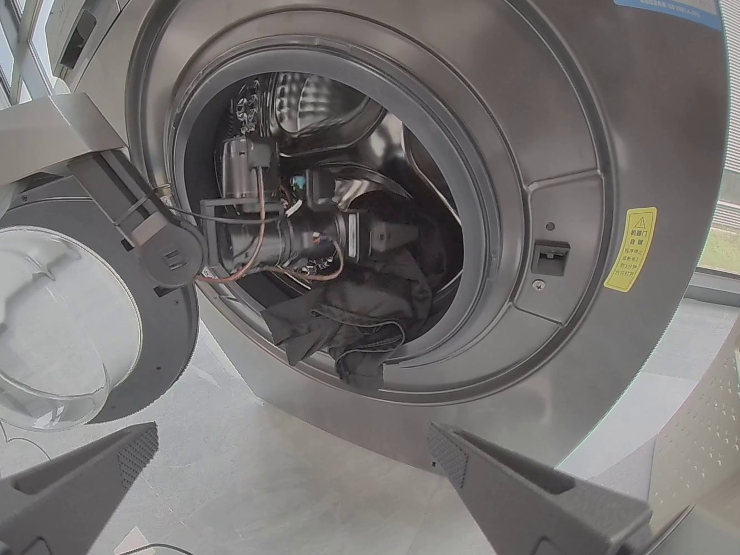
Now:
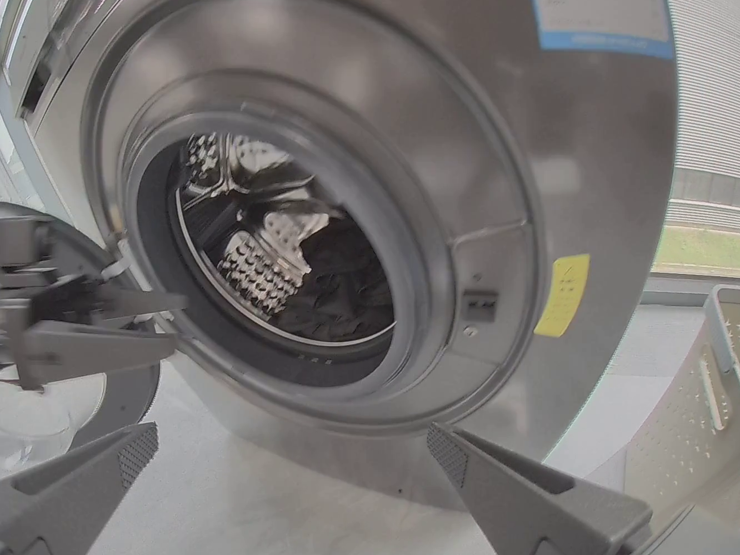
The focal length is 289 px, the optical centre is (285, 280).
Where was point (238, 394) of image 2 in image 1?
[277, 358]
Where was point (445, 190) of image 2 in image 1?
[522, 133]
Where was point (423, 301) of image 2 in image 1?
[491, 252]
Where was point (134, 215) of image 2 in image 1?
[182, 169]
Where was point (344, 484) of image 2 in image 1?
[375, 456]
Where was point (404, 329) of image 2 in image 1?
[471, 281]
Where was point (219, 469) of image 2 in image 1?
[249, 436]
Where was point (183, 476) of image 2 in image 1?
[212, 441]
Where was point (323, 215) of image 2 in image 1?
[364, 181]
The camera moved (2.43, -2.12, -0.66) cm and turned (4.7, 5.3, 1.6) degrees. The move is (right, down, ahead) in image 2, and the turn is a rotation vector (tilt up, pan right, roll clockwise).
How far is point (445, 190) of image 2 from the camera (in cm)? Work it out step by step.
Match in image 1: (522, 133)
Lens distortion: too large to triangulate
Depth by eye ~ 13.1 cm
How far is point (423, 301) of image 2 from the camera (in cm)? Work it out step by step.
Match in image 1: (491, 252)
Lens distortion: too large to triangulate
Depth by eye ~ 17.8 cm
